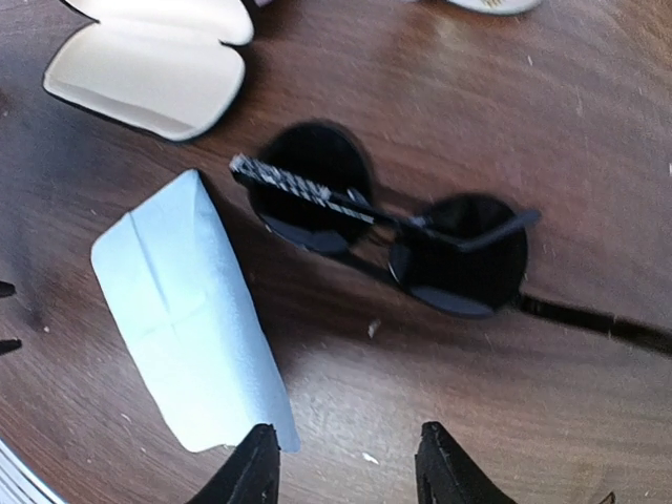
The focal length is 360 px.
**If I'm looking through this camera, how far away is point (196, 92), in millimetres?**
Approx. 162 millimetres

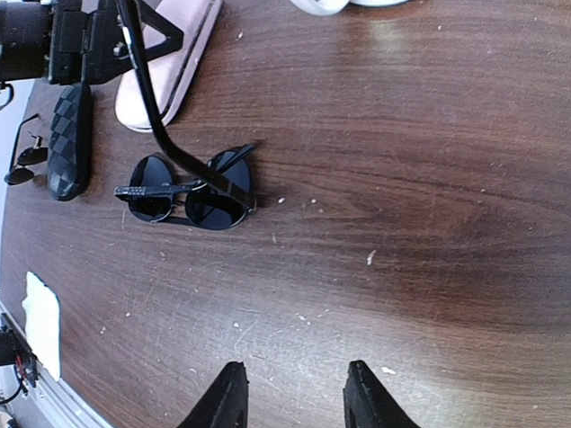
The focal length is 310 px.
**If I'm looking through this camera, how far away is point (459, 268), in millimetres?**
Approx. 147 millimetres

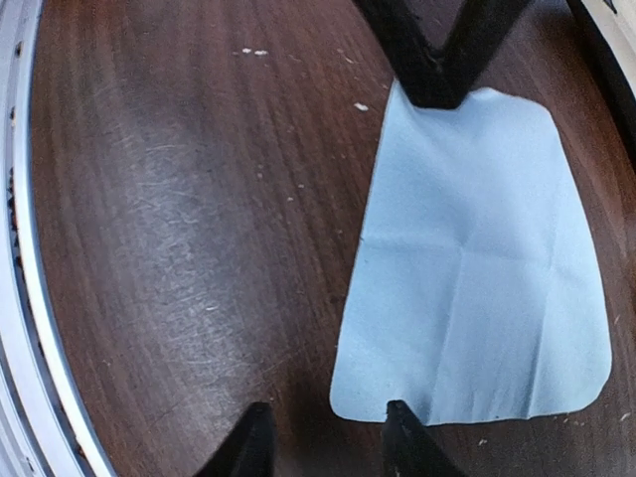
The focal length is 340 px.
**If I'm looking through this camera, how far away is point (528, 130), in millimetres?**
Approx. 133 millimetres

